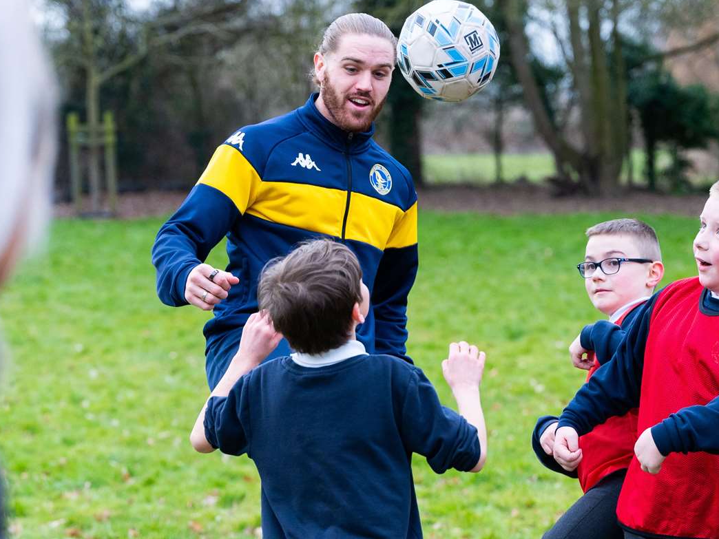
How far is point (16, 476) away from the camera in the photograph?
711 cm

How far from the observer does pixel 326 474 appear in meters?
2.82

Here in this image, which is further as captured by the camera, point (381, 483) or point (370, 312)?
point (370, 312)

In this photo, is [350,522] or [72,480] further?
[72,480]

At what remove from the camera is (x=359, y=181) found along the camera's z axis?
3.94 metres

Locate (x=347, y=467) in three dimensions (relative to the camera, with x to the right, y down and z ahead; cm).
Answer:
(-3, 49, 281)

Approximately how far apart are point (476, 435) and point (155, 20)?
22624 millimetres

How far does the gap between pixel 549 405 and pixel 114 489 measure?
10.4ft

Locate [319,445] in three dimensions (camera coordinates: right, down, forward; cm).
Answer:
(-10, 44, 281)

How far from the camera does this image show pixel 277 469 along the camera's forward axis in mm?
2876

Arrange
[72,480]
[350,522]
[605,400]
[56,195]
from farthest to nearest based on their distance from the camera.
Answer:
[56,195] → [72,480] → [605,400] → [350,522]

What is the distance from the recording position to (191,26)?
2474 centimetres

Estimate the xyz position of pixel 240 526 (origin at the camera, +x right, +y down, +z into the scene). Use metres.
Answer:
(-0.65, 1.40, 6.13)

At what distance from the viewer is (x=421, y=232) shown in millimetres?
18130

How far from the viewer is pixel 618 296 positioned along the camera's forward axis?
3.67 meters

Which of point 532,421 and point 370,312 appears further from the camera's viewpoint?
point 532,421

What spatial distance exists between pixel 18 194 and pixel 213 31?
23665mm

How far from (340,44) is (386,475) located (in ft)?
5.36

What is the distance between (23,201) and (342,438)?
1.68 metres

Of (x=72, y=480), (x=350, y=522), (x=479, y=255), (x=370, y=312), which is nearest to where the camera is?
(x=350, y=522)

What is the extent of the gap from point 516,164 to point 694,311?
25.1 meters

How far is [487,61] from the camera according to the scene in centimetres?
438

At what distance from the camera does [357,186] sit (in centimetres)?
392
